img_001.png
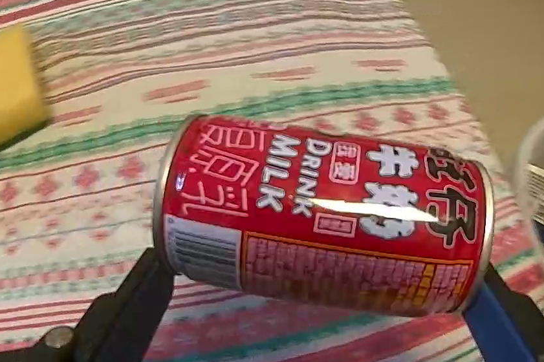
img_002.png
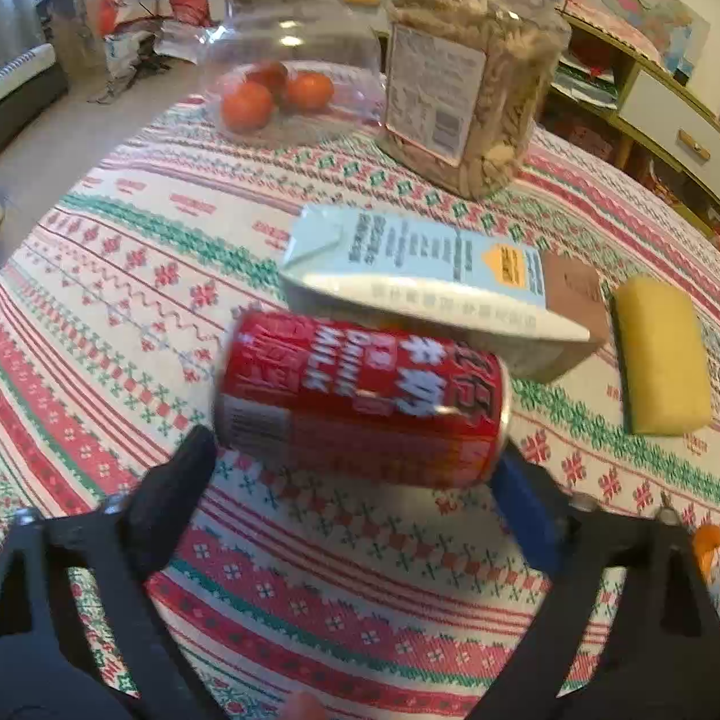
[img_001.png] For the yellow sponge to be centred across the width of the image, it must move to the right.
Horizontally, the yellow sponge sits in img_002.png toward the right.
